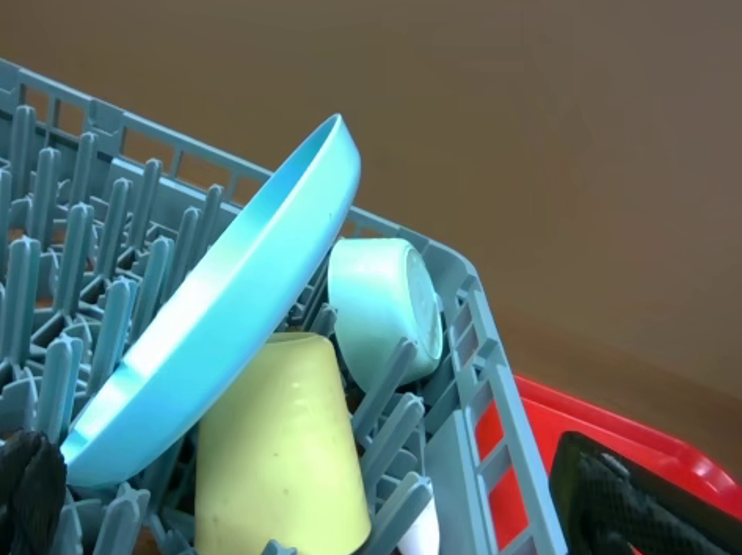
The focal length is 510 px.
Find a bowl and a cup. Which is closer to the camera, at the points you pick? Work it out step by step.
Bowl: at (386, 301), depth ≈ 32.2 cm
Cup: at (275, 450), depth ≈ 20.0 cm
Depths: 20.0 < 32.2
Answer: cup
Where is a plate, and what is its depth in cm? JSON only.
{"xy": [229, 309], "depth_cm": 16.7}
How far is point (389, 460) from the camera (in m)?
0.28
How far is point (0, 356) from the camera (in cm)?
27.8
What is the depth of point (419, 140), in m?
0.57
